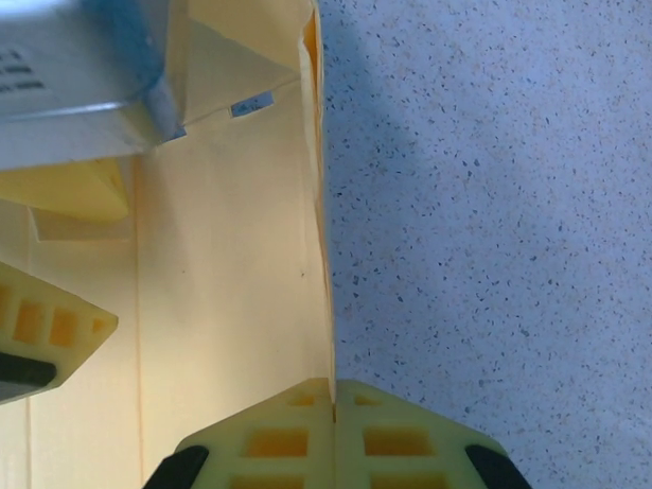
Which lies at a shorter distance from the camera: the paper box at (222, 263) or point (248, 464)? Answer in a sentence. Between the paper box at (222, 263) and point (248, 464), the one that comes first in depth is point (248, 464).
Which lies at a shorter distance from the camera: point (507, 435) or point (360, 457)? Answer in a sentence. Between point (507, 435) and point (360, 457), the one that comes first in depth is point (360, 457).
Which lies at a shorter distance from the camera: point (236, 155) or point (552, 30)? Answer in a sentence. Between point (236, 155) and point (552, 30), the one that comes first in depth is point (236, 155).
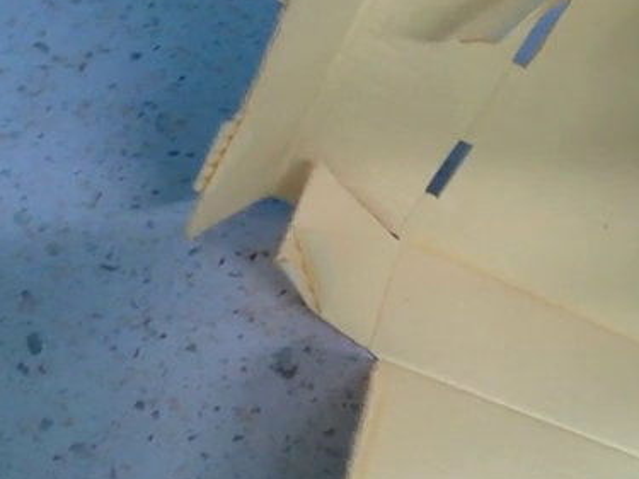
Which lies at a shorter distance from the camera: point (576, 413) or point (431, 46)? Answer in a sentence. Between point (576, 413) and point (431, 46), the one that comes first in depth is point (431, 46).
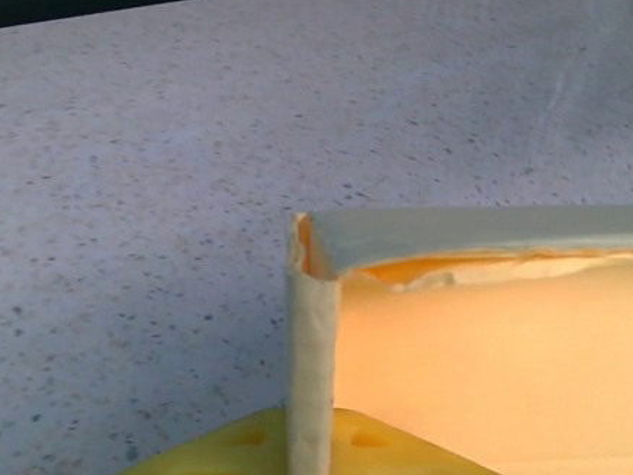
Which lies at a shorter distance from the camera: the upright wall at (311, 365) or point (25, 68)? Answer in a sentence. Between the upright wall at (311, 365) and point (25, 68), the one that comes first in depth is the upright wall at (311, 365).
